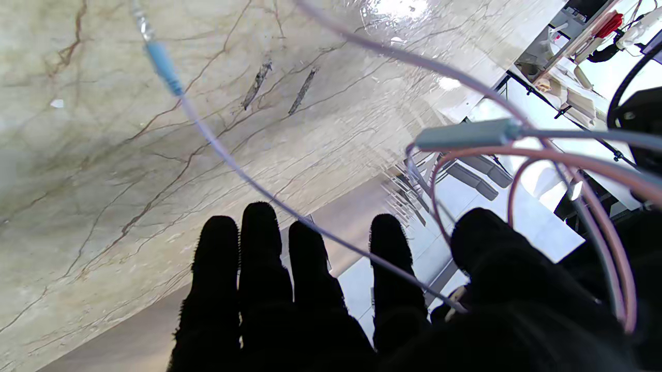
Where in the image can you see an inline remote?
(465, 135)

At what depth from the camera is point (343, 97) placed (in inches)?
12.25

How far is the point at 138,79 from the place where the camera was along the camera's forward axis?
0.496ft

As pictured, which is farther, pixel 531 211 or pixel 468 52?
pixel 531 211

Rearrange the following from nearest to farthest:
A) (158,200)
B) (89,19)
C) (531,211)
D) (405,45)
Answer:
1. (89,19)
2. (158,200)
3. (405,45)
4. (531,211)

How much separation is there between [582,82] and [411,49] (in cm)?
282.2

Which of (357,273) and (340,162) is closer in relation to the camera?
(340,162)

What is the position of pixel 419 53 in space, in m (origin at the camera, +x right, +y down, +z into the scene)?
(0.112, -0.166, 0.354)

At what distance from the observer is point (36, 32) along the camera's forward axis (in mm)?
110

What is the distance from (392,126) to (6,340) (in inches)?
20.82

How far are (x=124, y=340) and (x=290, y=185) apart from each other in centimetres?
31.0

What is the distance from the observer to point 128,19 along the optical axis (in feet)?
0.420

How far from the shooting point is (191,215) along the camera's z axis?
0.287 m

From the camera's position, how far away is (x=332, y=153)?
1.345 feet

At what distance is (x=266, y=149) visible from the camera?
0.943 feet

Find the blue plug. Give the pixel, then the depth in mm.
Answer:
[163, 62], 153 mm

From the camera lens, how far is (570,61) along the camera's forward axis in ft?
7.277

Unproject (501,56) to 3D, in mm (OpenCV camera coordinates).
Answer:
(391, -296, 641)

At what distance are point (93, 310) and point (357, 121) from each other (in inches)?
14.73
